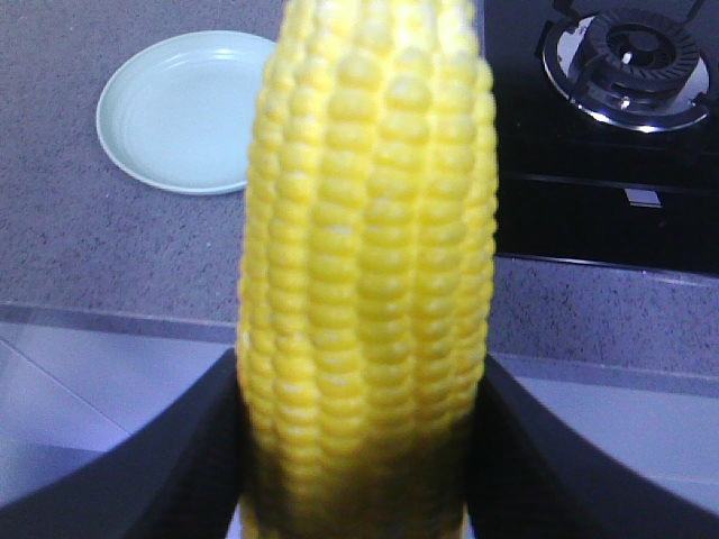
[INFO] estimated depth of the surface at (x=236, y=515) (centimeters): 11.1
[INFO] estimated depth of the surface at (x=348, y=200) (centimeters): 8.5
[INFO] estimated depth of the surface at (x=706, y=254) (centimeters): 46.4
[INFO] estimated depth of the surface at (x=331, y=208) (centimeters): 8.6
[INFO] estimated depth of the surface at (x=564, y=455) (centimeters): 7.8
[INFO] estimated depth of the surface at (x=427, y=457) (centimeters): 9.9
